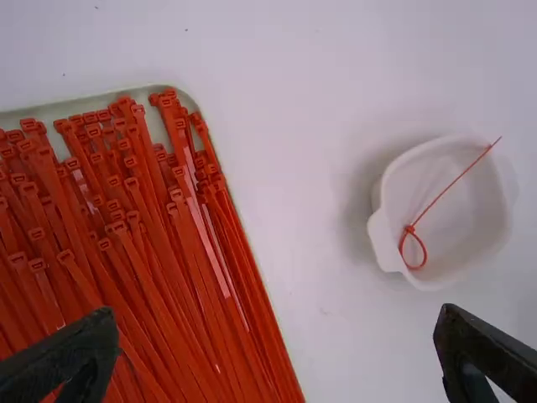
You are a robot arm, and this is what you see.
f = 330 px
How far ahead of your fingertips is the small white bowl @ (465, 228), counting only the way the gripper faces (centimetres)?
28.2 cm forward.

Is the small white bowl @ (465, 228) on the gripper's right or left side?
My answer: right.

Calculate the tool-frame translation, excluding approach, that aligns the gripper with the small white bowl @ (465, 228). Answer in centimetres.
Move the gripper 23.7 cm right and 13.4 cm down.

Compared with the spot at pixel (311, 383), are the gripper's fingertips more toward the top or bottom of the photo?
The gripper's fingertips are closer to the top edge than the spot at pixel (311, 383).

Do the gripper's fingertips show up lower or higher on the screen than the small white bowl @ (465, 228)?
In the image, the gripper's fingertips appear lower than the small white bowl @ (465, 228).

